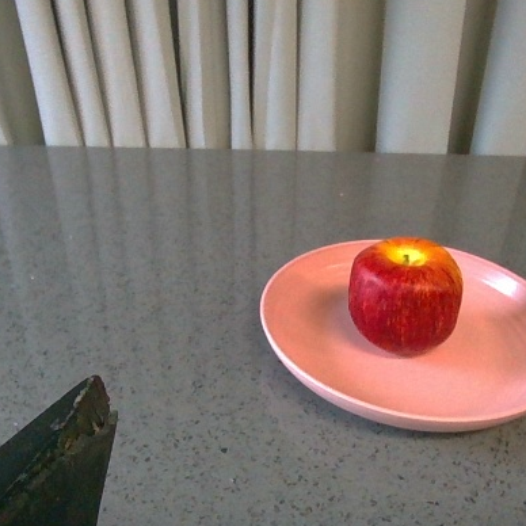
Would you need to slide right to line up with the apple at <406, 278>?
Yes.

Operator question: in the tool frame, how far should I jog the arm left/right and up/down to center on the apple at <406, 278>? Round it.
You'd move 6 cm right and 9 cm down.

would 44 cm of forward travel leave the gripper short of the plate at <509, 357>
No.

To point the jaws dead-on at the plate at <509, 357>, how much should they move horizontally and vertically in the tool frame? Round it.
Go 14 cm right and 15 cm down.

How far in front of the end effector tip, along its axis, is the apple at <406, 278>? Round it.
18 cm ahead.

